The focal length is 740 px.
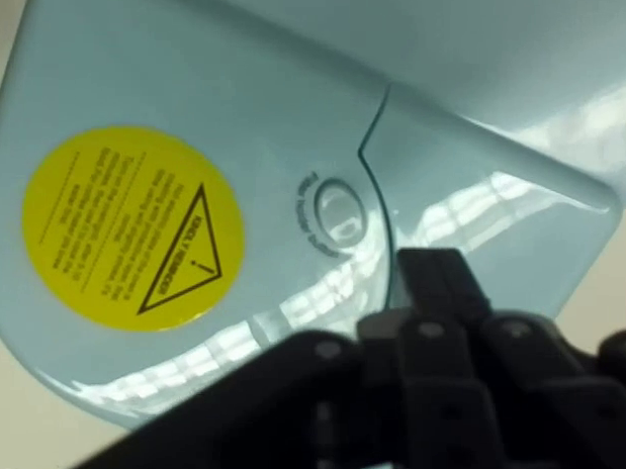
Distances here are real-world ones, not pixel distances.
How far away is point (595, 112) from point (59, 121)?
146 mm

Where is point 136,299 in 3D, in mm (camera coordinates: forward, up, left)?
(218, -19, 52)

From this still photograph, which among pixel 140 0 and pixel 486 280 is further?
pixel 486 280

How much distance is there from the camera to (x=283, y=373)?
115 mm

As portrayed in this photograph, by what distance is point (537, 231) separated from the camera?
21.3 centimetres

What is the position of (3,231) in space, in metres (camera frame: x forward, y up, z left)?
(0.212, 0.001, 0.089)

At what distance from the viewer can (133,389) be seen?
0.23 meters

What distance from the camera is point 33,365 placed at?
22.8 centimetres

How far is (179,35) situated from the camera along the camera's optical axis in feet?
0.62

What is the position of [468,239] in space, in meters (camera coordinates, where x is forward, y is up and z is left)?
(0.212, -0.001, -0.044)

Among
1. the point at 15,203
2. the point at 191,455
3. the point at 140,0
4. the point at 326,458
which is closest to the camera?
the point at 191,455

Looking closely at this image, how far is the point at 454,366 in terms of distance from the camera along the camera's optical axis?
118 mm

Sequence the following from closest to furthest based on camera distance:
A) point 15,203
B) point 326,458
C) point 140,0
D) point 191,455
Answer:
1. point 191,455
2. point 326,458
3. point 140,0
4. point 15,203

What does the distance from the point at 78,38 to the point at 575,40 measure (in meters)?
0.13

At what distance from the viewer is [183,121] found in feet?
0.65

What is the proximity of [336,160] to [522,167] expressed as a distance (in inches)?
2.04

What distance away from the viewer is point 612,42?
0.650 ft

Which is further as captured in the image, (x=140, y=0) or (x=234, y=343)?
(x=234, y=343)

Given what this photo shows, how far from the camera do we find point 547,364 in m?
0.12

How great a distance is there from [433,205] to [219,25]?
76 mm

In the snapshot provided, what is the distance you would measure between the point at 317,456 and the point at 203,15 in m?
0.12

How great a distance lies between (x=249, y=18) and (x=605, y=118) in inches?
3.98

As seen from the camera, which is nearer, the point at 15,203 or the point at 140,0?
the point at 140,0
